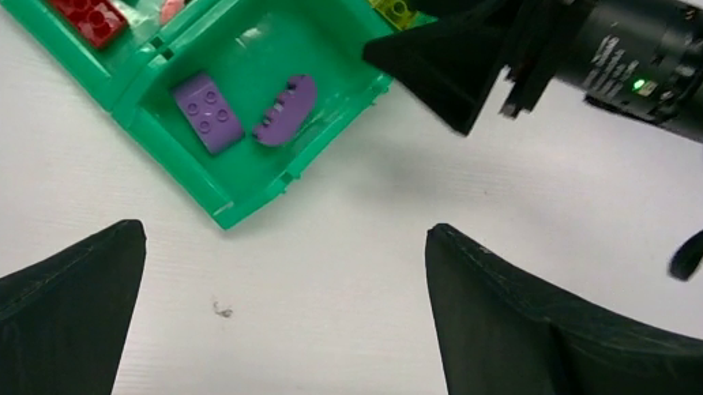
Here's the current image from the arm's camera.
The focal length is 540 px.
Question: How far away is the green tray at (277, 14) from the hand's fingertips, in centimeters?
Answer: approx. 31.6 centimeters

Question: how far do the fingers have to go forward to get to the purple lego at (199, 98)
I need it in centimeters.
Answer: approx. 21.4 centimeters

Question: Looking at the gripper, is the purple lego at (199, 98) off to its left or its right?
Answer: left

